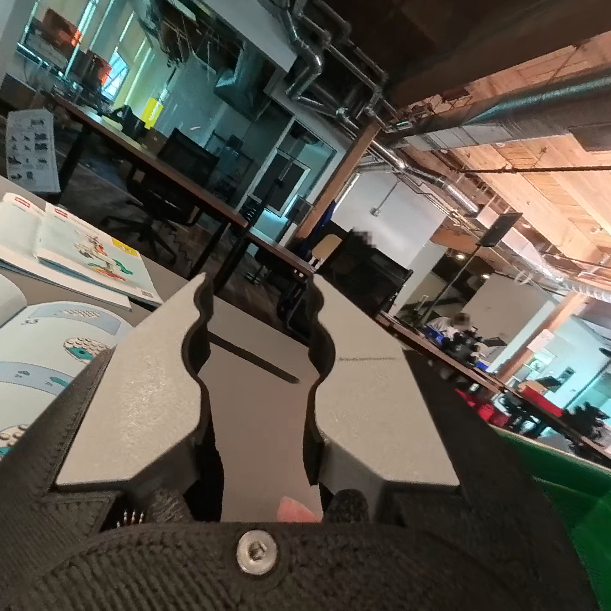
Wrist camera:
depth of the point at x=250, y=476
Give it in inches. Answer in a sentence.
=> The camera sees the point at x=250, y=476 at a depth of 9.0 in.
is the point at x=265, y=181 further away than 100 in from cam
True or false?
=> true
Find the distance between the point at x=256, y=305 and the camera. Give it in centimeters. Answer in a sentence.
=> The point at x=256, y=305 sits 360.1 cm from the camera.
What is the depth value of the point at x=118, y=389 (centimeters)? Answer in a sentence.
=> From the viewpoint of this photo, the point at x=118, y=389 is 7.6 cm away.
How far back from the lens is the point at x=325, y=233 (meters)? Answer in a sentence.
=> In camera coordinates, the point at x=325, y=233 has a depth of 2.570 m.
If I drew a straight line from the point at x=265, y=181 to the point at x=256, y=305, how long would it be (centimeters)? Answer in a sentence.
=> The estimated distance from the point at x=256, y=305 to the point at x=265, y=181 is 145.9 cm.
